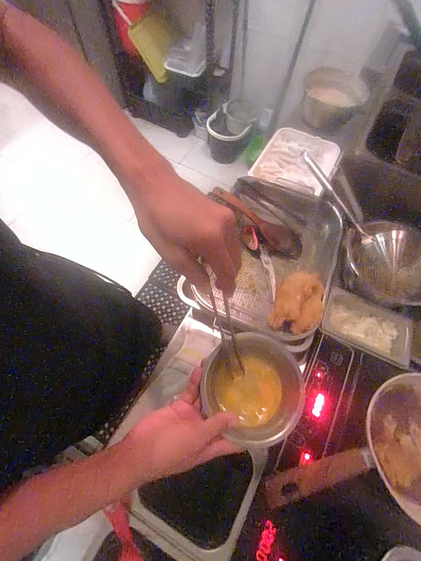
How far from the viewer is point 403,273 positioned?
0.50m

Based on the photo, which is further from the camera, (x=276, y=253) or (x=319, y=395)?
(x=276, y=253)

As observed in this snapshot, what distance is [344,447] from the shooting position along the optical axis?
15.66 inches

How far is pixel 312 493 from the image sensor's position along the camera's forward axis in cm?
37.9

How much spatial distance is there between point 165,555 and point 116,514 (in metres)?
0.09

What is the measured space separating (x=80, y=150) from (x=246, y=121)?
73.48 inches

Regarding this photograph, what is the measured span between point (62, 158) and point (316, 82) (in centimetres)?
90.0

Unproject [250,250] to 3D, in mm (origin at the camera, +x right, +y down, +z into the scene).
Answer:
(100, -76, 624)

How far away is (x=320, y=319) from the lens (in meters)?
0.48

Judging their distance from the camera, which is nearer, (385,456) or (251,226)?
(385,456)

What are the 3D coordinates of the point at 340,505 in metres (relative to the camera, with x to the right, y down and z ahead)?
(0.187, 0.323, 0.364)

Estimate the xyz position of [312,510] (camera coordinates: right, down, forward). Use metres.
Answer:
(0.150, 0.335, 0.368)

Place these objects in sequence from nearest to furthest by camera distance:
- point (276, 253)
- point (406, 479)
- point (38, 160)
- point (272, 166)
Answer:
1. point (38, 160)
2. point (406, 479)
3. point (276, 253)
4. point (272, 166)

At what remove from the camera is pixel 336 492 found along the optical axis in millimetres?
372

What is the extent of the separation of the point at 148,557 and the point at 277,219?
0.68 meters

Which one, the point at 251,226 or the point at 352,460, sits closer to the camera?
the point at 352,460

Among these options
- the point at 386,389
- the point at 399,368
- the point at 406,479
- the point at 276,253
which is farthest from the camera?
the point at 276,253

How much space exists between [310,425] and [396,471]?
0.13m

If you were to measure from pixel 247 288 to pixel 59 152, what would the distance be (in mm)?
424

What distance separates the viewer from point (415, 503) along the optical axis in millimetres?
361

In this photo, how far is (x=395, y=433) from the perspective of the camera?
0.41 m

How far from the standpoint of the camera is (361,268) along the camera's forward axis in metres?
0.54

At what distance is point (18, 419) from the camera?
28.6 cm
